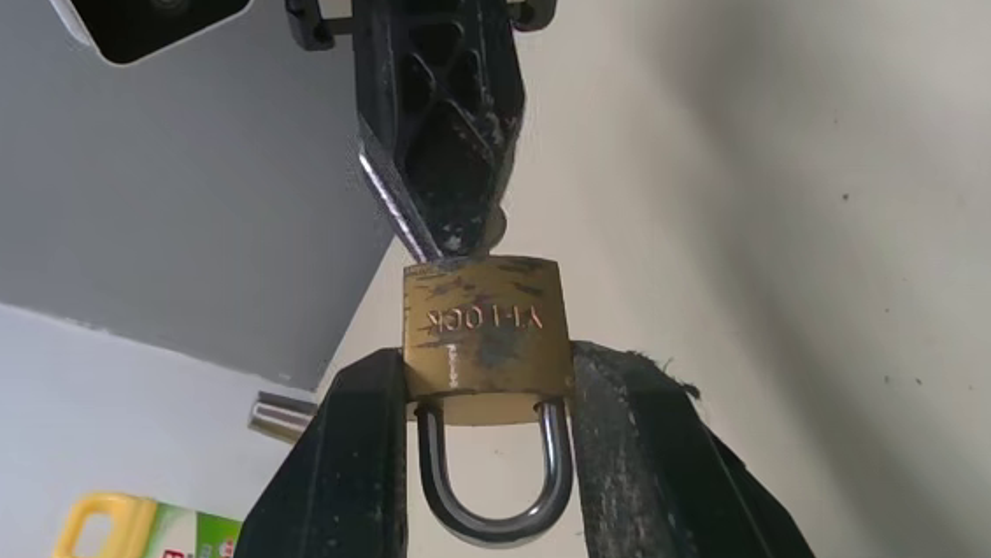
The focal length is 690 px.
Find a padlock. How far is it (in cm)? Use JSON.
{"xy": [486, 339], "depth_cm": 10.1}
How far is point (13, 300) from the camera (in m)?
0.86
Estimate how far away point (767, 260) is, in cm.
19.9
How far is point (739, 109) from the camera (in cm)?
23.3
